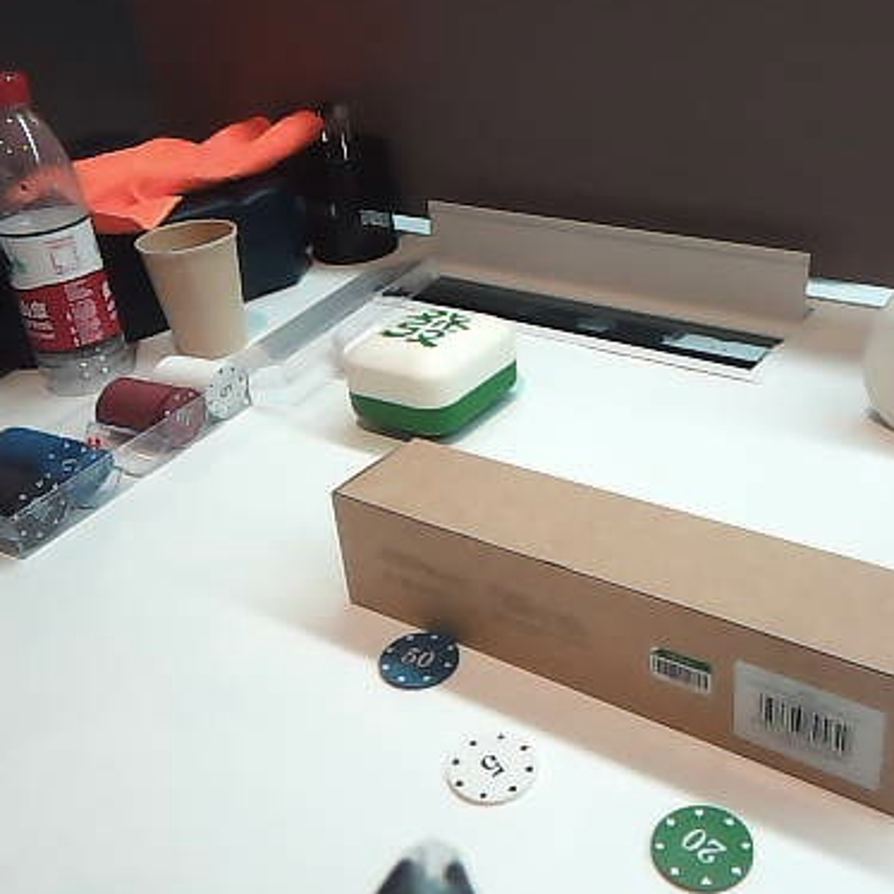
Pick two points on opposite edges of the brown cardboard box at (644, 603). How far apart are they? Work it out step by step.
Actual span ≈ 8.8 cm
Edges: (613, 700), (675, 512)
Span in the image = √((675 − 613)² + (700 − 512)²) = 198 px
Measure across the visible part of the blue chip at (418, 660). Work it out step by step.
Actual span ≈ 3.7 cm
Edges: (381, 660), (457, 660)
Span in the image = 457 − 381 = 76 px
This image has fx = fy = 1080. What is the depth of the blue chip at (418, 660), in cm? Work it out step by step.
Distance from the camera = focal length × actual span / span in the image = 1080 × 3.7 / 76 = 52.6 cm
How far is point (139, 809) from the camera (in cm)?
45.5
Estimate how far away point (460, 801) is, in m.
0.44
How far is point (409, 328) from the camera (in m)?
0.72
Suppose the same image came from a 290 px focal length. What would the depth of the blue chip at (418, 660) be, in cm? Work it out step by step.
Distance from the camera = focal length × actual span / span in the image = 290 × 3.7 / 76 = 14.1 cm
